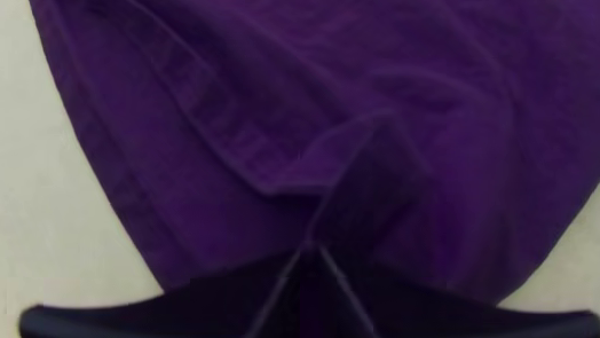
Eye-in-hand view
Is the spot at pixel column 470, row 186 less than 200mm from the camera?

Yep

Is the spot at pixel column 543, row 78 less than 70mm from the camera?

Nope

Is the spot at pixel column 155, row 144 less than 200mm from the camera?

Yep

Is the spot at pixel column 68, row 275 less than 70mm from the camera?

Nope

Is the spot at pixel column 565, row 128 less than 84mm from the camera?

Nope

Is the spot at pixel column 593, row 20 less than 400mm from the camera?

Yep

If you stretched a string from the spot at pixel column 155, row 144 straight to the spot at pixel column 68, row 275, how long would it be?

67mm

